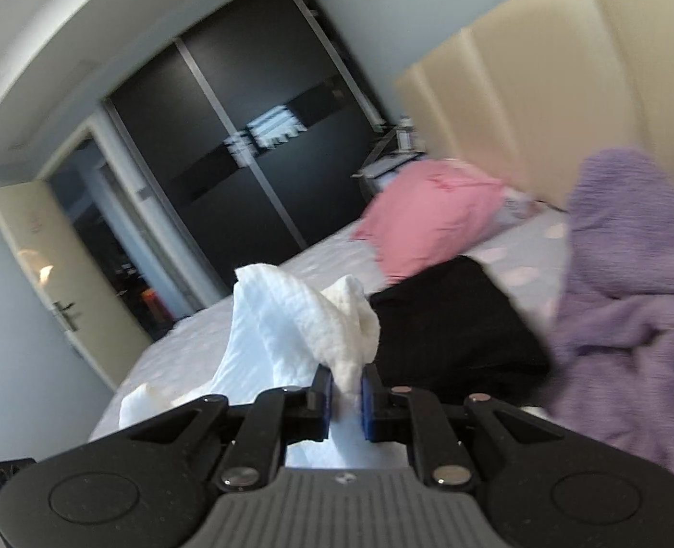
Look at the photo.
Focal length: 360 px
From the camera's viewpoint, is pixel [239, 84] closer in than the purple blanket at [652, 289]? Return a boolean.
False
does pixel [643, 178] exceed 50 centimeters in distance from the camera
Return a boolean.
False
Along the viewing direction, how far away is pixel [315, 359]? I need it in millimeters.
137 millimeters.
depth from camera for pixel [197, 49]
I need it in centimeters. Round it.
204 centimeters.
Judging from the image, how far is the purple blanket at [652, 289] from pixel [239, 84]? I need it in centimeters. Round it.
250 centimeters.
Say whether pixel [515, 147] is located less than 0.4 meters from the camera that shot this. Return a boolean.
False
